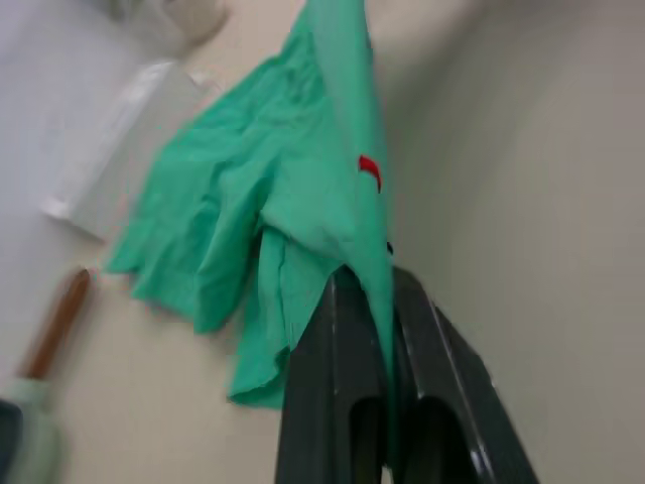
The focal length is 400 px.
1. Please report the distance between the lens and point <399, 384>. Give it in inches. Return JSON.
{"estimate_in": 2.4}
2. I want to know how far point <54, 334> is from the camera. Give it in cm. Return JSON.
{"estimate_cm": 39.0}
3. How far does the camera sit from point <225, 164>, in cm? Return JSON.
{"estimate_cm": 31.3}
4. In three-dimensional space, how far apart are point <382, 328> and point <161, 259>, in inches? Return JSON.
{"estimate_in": 11.1}
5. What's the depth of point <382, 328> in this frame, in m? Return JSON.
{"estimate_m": 0.067}
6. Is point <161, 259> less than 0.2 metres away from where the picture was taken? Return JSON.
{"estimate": false}
